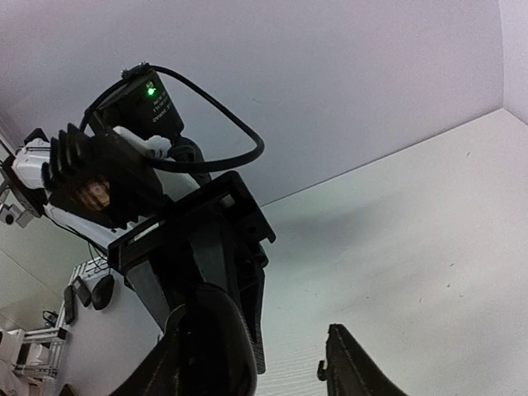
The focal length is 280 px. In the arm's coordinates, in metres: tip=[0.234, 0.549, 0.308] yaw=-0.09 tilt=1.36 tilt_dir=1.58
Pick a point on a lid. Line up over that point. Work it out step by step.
Lid: at (206, 350)
Going straight down, the gripper lands at: (256, 343)
Error right in the picture ≈ -0.012 m
Error up in the picture ≈ -0.006 m
Picture right, in the arm's axes = (cos(yaw), sin(yaw)) = (cos(-0.09), sin(-0.09)) = (0.996, -0.090)
Picture up, in the arm's axes = (-sin(yaw), cos(yaw)) = (0.090, 0.996)
Move = error right × picture right + error up × picture up = -0.012 × (0.996, -0.090) + (-0.006) × (0.090, 0.996) = (-0.012, -0.005) m
Goal = tip + move = (0.234, 0.549) + (-0.012, -0.005) = (0.222, 0.544) m
Distance to move = √((-0.012)² + (-0.005)²) = 0.013 m
Lined up to begin with (within 0.02 m)? 0.013 < 0.02, so yes
